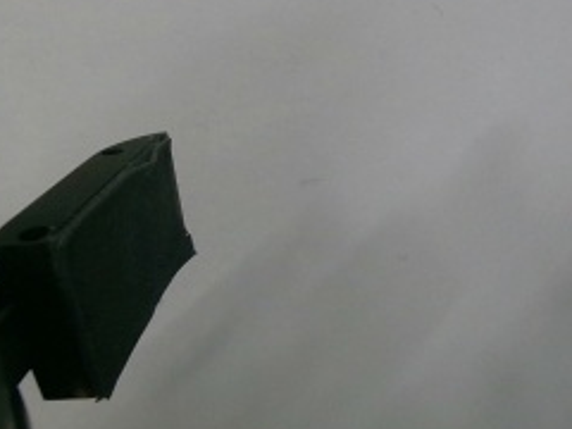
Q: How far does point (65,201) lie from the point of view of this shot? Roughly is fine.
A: 8 cm
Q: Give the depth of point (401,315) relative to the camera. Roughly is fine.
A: 12 cm
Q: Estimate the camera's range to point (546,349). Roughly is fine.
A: 12 cm
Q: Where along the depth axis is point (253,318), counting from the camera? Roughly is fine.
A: 13 cm
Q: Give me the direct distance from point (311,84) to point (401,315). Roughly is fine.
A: 7 cm
